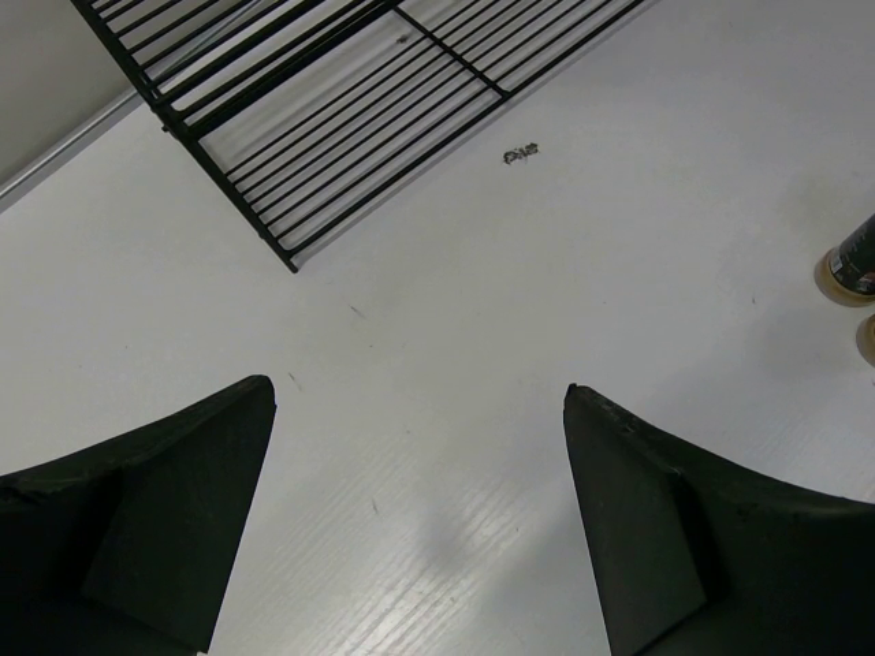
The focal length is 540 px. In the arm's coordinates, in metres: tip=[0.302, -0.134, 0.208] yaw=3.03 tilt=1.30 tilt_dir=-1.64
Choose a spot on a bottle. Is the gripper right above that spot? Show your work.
Bottle: at (845, 269)
Where the gripper would land: (477, 489)
Offset right in the picture ≈ 0.226 m
Offset up in the picture ≈ 0.121 m
Picture right, in the arm's axes = (cos(yaw), sin(yaw)) = (cos(3.03), sin(3.03)) = (-0.994, 0.111)
Picture up, in the arm's axes = (-sin(yaw), cos(yaw)) = (-0.111, -0.994)
Move = offset right * picture right + offset up * picture up = 0.226 * (-0.994, 0.111) + 0.121 * (-0.111, -0.994) = (-0.238, -0.095) m
Target = tip + move = (0.302, -0.134) + (-0.238, -0.095) = (0.064, -0.229) m
Distance to move = sqrt((-0.238)^2 + (-0.095)^2) = 0.256 m
Lined up (within 0.02 m)? 0.256 >= 0.02, so no
